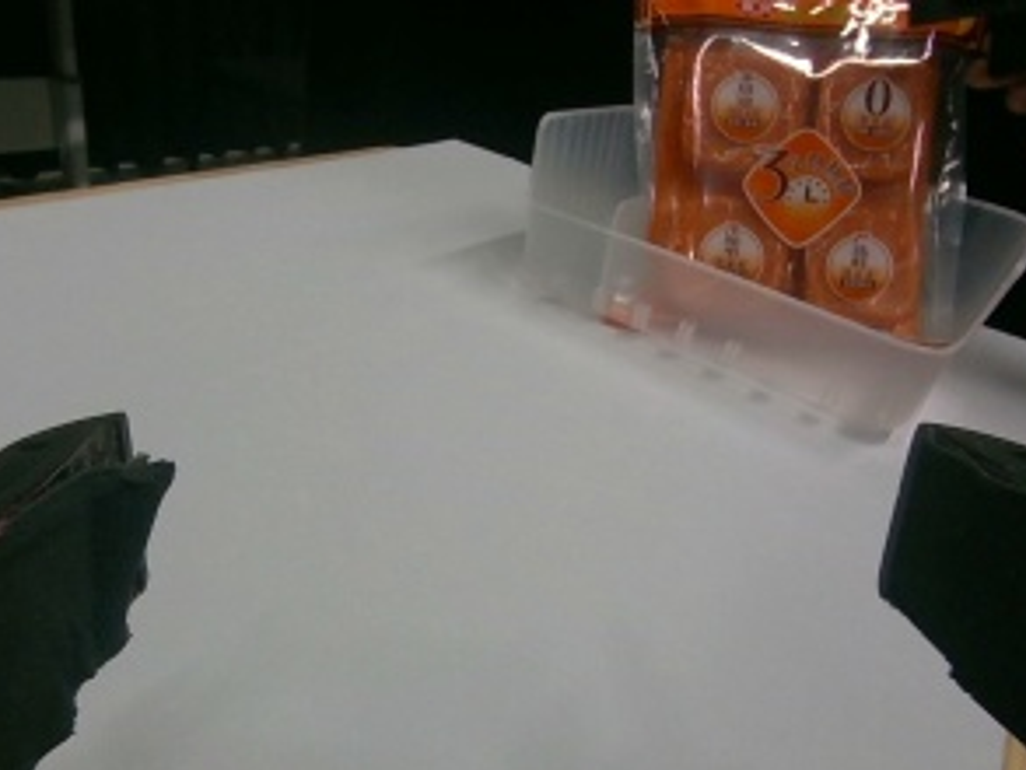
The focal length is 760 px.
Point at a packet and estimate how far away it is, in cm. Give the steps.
Location: (800, 92)
Edge pixels: (639, 147), (960, 176)
Size in the image = √((960 - 639)² + (176 - 147)²) = 322 px
Real size ≈ 15.9 cm
Distance = focal length × real size / size in the image = 760 × 15.9 / 322 = 37.5 cm
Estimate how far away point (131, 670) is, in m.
0.195
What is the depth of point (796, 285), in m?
0.402
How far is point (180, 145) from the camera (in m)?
2.451
